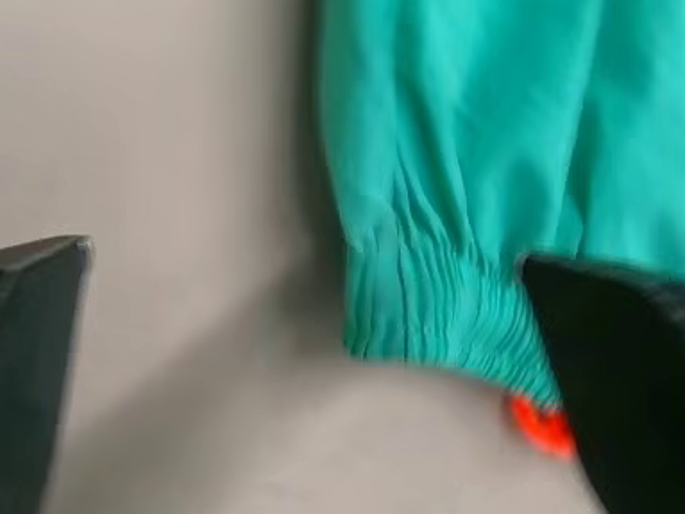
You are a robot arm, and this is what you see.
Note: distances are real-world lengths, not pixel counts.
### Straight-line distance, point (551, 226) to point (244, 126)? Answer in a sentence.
They're about 6.4cm apart.

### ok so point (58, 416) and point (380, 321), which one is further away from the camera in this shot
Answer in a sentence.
Point (380, 321) is more distant.

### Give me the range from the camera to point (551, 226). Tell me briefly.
Roughly 14.7cm.

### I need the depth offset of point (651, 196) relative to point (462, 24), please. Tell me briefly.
By about 3.0cm.

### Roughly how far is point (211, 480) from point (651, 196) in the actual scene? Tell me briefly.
approx 11.4cm

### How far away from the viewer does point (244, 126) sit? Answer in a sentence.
I'd estimate 13.2cm.

